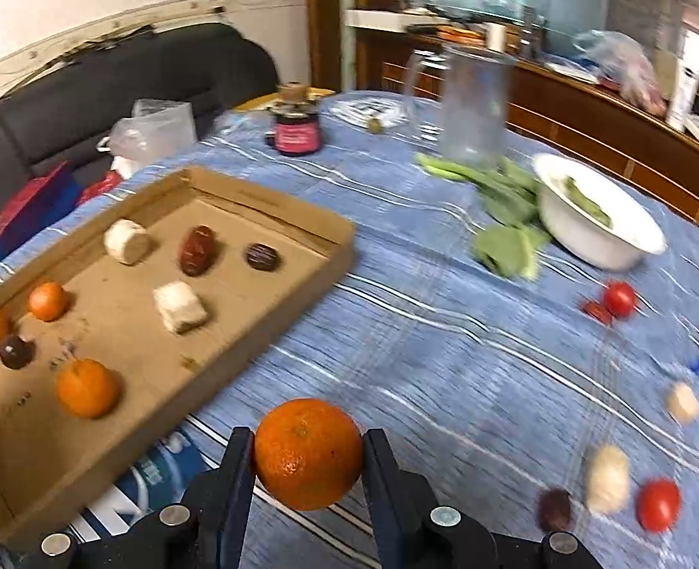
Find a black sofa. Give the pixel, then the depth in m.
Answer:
[48,132], 0.817 m

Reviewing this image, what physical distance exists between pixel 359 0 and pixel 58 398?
133.0cm

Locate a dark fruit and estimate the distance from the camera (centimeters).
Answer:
(555,507), 16.3 centimeters

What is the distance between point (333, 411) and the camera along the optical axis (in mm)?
113

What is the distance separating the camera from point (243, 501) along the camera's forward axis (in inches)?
3.32

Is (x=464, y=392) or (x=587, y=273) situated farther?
(x=587, y=273)

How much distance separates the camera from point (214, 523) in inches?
2.66

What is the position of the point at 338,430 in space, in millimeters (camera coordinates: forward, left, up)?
(107, 3, -41)

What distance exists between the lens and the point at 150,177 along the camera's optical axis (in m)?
0.411

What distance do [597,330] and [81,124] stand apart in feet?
3.991

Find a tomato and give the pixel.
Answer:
[657,505]

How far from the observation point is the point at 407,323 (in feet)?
0.879

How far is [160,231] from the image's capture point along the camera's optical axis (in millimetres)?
341

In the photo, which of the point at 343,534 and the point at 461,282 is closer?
the point at 343,534

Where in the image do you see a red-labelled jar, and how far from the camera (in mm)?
(295, 128), 440 mm

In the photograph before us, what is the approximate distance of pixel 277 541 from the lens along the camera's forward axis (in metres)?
0.158

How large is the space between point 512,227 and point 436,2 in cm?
114.0

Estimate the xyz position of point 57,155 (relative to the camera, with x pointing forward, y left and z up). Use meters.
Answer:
(0.851, 0.781, 0.389)

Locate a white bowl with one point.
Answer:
(596,219)

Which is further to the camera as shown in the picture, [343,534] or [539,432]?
[539,432]

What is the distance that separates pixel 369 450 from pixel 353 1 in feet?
4.539

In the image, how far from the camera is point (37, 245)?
0.316 meters

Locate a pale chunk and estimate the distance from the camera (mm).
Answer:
[607,477], 164 mm
